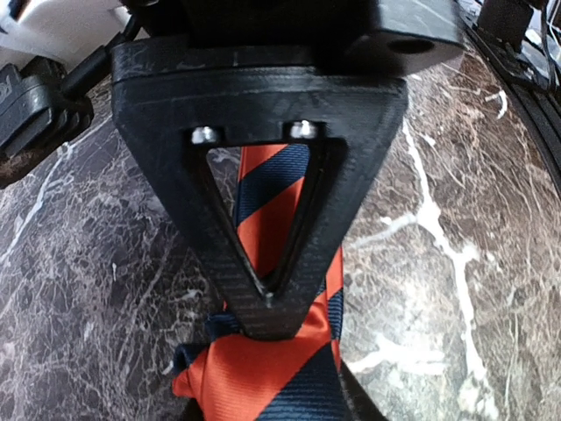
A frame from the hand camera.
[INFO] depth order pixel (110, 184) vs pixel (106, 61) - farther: Pixel (110, 184)
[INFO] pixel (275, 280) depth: 3 in
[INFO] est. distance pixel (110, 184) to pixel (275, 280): 5 in
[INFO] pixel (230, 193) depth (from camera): 6 in
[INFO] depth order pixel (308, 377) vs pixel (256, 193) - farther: Pixel (256, 193)
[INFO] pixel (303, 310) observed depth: 3 in
